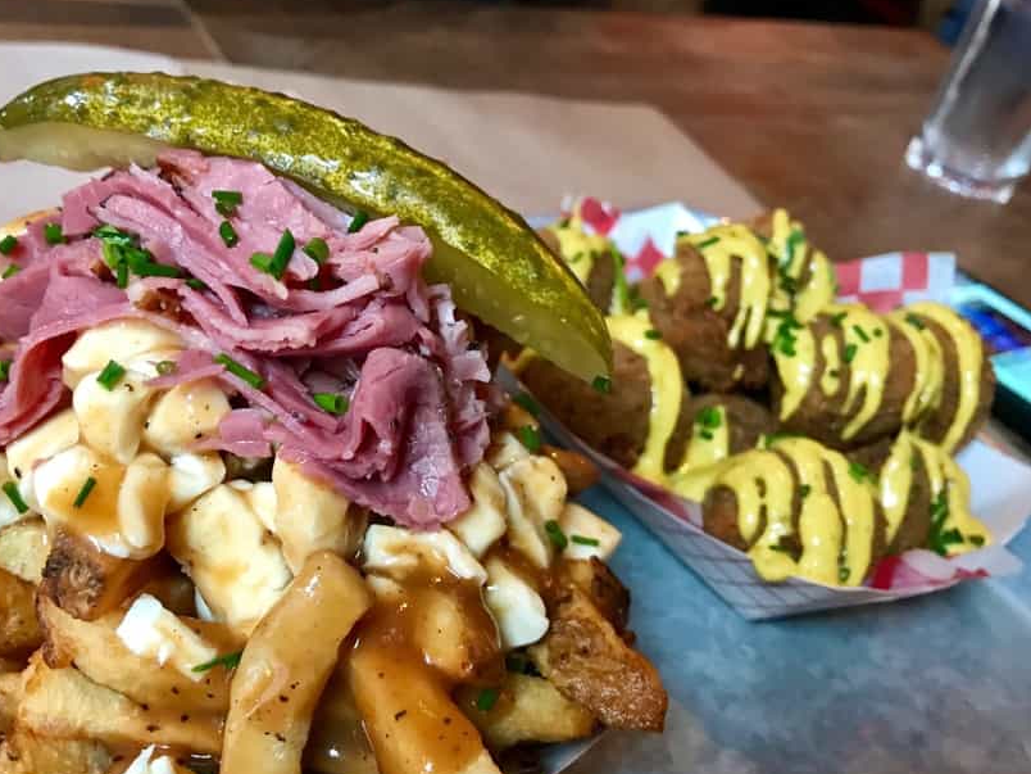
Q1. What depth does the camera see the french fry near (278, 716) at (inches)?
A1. 9.2 in

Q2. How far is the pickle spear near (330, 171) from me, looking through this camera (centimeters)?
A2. 27.7 cm

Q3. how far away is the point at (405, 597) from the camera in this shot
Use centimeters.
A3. 25.3 cm

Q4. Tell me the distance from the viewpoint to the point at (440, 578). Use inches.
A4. 10.1 in

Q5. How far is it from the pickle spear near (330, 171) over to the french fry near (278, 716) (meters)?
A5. 0.107 m

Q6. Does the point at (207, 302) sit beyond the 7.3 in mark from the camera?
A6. Yes

